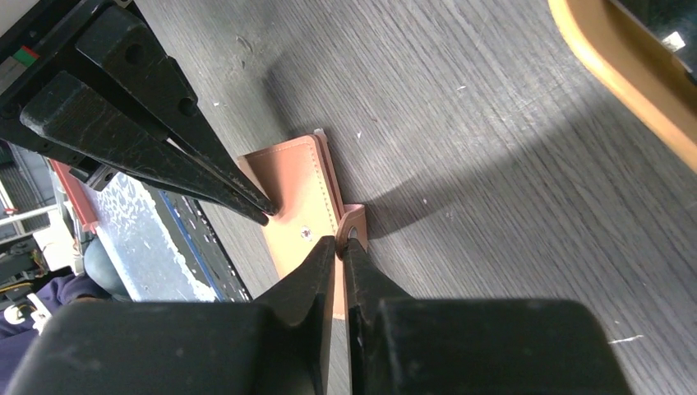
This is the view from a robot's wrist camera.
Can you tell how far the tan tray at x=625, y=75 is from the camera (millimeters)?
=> 67mm, roughly.
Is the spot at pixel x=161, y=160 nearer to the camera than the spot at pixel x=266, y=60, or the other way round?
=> The spot at pixel x=161, y=160 is nearer.
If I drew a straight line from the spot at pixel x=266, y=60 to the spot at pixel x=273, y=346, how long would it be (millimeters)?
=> Around 187mm.
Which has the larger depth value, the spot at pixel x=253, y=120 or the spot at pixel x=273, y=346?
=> It would be the spot at pixel x=253, y=120.
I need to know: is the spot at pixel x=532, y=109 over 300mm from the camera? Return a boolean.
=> False
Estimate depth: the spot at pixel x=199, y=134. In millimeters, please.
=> Approximately 165mm.
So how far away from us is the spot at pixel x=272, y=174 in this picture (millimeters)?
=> It's about 201mm away.
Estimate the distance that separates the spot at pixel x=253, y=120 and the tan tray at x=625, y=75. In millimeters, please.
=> I'd say 198mm.
